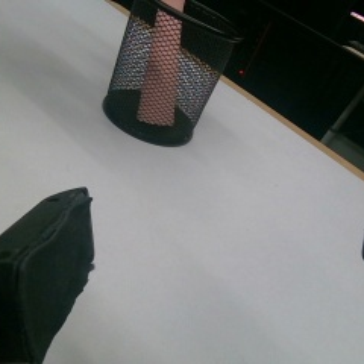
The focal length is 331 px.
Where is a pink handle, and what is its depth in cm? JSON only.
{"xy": [158, 69], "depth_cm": 23.6}
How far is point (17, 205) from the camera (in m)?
0.17
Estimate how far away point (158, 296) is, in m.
0.16
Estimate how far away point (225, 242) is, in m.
0.21
